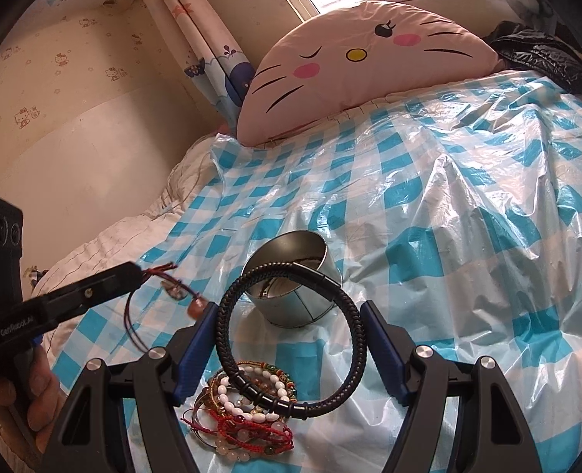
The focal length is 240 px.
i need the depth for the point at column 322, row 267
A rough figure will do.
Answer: About 21 cm from the camera.
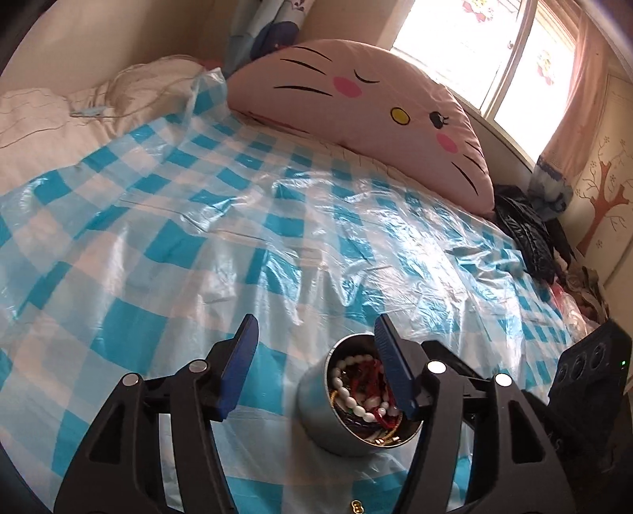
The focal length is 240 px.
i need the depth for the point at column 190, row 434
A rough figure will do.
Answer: About 5 cm from the camera.
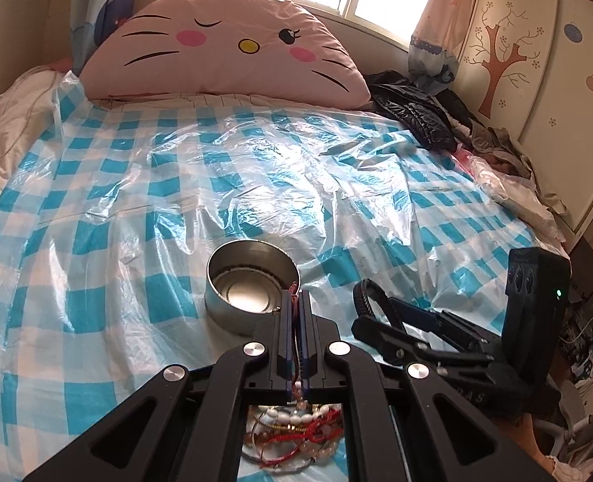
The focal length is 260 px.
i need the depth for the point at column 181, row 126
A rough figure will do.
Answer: About 58 cm from the camera.
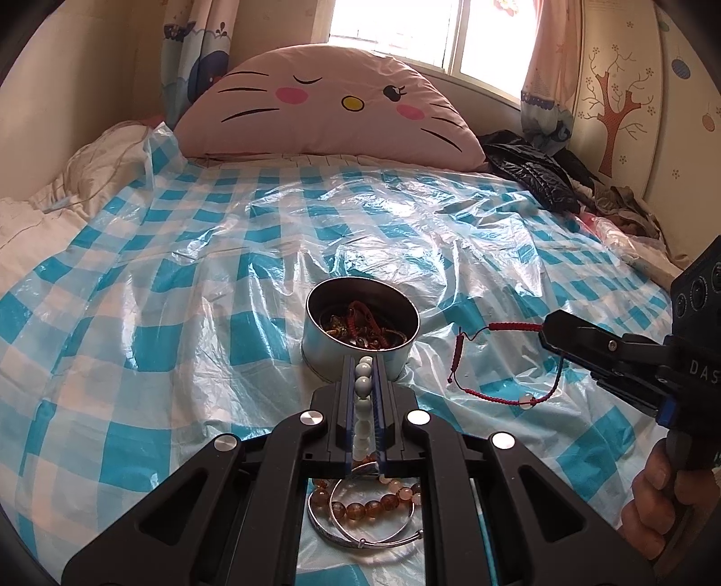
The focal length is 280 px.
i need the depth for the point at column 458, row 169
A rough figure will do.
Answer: About 88 cm from the camera.
